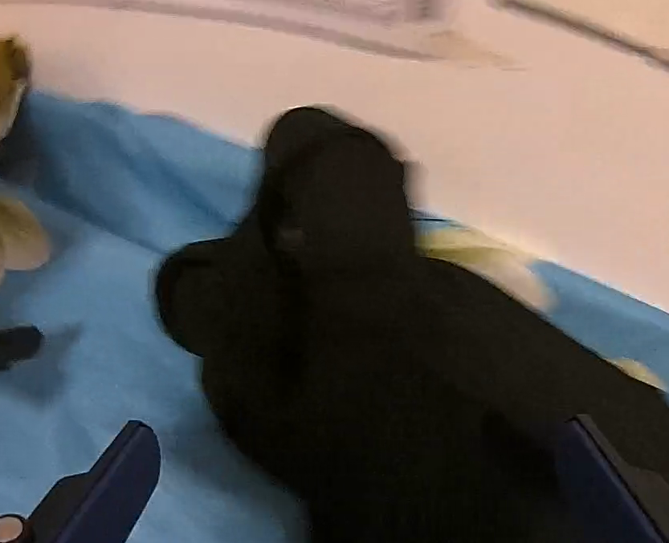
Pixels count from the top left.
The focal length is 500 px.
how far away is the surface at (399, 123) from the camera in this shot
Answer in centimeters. 28.5 cm
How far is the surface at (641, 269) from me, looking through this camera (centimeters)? 26.2 cm
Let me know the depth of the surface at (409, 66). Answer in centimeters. 26.3 cm
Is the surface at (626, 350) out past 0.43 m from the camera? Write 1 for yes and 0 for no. 0
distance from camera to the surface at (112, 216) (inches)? 13.8 in
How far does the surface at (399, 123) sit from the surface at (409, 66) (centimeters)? 3.6 cm
